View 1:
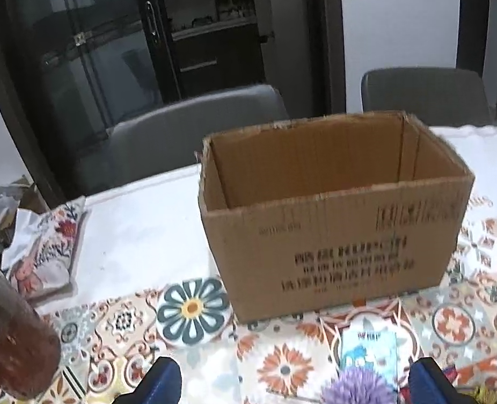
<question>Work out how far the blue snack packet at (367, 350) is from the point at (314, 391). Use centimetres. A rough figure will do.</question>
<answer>6 cm.</answer>
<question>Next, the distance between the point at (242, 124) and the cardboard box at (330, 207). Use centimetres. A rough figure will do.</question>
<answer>44 cm.</answer>
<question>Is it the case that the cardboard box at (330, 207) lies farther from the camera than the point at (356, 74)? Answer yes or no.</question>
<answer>No.</answer>
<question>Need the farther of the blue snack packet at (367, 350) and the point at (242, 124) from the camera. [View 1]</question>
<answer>The point at (242, 124).</answer>
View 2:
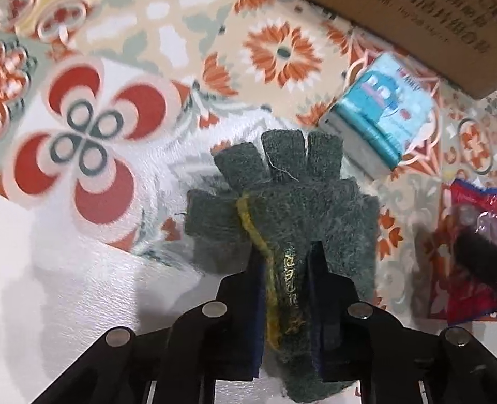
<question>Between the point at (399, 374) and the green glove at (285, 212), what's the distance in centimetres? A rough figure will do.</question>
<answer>7 cm.</answer>
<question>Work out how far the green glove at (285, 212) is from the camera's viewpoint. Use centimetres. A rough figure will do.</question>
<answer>11 cm.</answer>
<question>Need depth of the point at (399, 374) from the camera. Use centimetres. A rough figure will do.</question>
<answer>6 cm.</answer>
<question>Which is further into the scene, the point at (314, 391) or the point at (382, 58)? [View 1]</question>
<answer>The point at (382, 58).</answer>
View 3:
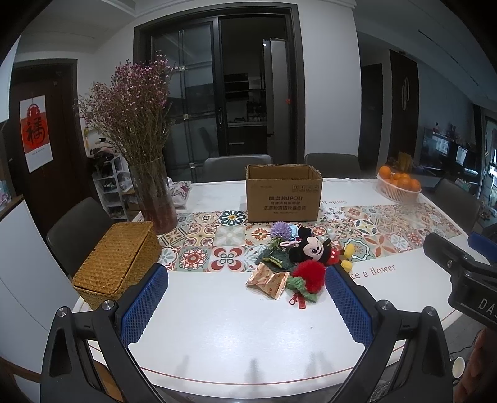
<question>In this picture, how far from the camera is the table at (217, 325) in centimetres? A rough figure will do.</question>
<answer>32 cm.</answer>
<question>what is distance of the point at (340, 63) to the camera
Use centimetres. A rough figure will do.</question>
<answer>120 cm.</answer>
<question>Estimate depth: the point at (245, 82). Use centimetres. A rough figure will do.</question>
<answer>305 cm.</answer>
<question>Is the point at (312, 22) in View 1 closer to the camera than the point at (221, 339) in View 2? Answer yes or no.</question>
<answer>No.</answer>
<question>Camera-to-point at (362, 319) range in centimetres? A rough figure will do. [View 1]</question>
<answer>31 cm.</answer>
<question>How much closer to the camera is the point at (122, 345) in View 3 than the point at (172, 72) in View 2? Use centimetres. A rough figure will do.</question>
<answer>13 cm.</answer>
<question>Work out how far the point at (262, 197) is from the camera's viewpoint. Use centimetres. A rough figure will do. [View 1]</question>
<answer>41 cm.</answer>
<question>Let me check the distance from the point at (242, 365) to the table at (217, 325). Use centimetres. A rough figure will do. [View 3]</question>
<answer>10 cm.</answer>
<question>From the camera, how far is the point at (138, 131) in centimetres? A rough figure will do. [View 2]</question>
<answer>17 cm.</answer>
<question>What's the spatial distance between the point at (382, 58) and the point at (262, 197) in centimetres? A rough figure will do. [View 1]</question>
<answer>125 cm.</answer>
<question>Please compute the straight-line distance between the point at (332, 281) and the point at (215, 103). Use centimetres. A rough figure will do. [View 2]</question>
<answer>13 cm.</answer>
